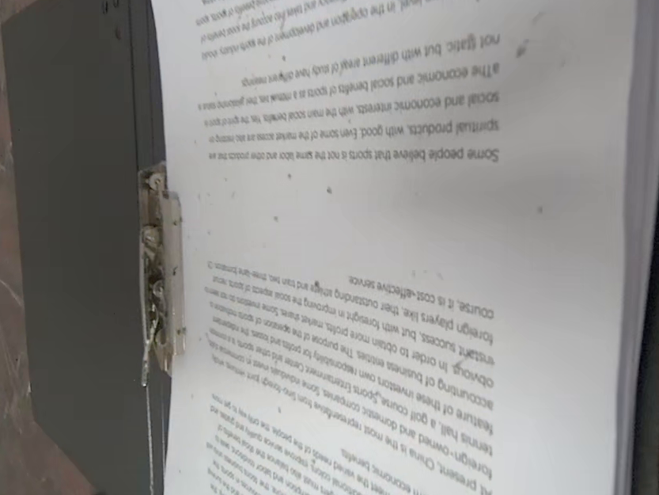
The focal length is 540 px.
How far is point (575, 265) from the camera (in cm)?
11.7
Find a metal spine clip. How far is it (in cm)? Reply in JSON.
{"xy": [157, 201], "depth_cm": 26.1}
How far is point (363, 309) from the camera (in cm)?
16.9
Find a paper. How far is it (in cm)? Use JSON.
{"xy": [395, 3], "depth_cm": 15.2}
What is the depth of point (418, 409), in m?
0.156
